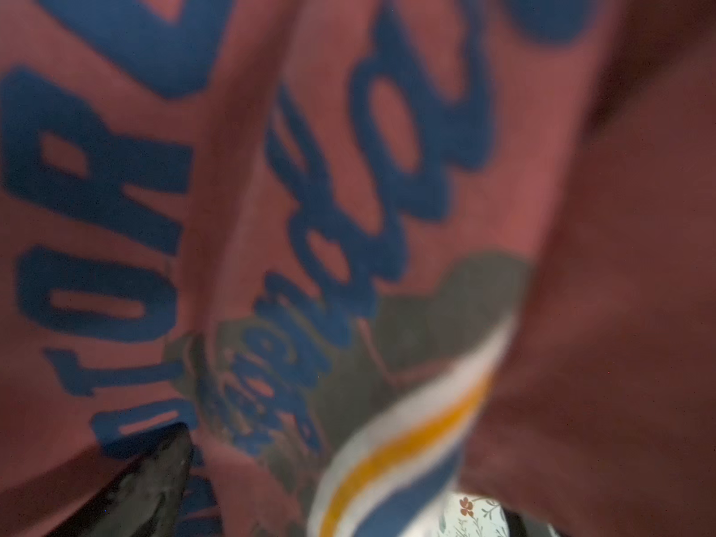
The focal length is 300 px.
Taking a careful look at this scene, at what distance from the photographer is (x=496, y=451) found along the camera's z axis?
0.08m

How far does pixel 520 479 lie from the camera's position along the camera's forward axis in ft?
0.25

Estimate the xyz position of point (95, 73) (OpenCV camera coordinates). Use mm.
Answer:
(-46, -32, 50)

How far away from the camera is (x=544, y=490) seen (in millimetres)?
71

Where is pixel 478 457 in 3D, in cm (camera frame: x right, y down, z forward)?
(3.1, 4.5, 7.9)

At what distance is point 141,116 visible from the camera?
5.5cm

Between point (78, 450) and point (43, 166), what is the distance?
0.224 feet

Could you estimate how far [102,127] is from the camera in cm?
5.4

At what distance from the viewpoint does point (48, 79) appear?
0.05m

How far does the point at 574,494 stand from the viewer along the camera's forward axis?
0.07 m

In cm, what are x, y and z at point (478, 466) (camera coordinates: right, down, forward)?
(3.1, 4.8, 8.0)

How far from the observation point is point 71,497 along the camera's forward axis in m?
0.07

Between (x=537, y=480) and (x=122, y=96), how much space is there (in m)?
0.12

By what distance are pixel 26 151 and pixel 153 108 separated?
0.078 feet

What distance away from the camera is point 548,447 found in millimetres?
68
